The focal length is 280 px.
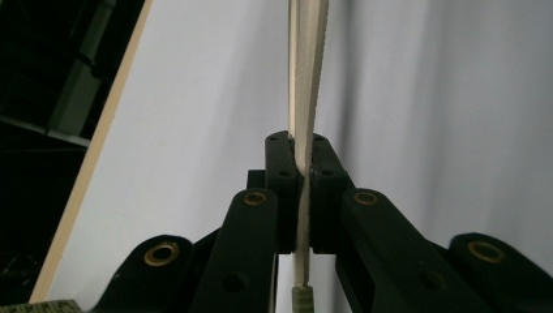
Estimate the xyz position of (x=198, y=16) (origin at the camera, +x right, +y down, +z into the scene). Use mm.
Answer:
(-93, -171, 344)

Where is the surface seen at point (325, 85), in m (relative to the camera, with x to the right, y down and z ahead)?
(0.037, -0.052, 0.210)

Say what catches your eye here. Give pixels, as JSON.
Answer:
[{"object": "hanger", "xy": [305, 78]}]

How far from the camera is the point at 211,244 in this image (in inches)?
2.74

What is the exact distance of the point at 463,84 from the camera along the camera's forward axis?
6.21 inches

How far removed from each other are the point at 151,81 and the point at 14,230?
163.0 cm

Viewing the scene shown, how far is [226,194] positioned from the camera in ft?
0.764

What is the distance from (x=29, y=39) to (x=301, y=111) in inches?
67.87

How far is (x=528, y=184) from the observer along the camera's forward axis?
130 millimetres

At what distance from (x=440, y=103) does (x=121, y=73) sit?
46.8 centimetres

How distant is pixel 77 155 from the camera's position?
62.02 inches

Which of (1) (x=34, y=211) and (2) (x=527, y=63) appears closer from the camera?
(2) (x=527, y=63)

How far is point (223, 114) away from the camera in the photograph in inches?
10.42

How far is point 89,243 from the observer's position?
338 mm

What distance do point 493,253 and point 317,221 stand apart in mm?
43

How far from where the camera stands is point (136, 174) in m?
0.321

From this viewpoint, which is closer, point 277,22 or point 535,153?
point 535,153

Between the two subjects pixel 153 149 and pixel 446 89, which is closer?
pixel 446 89
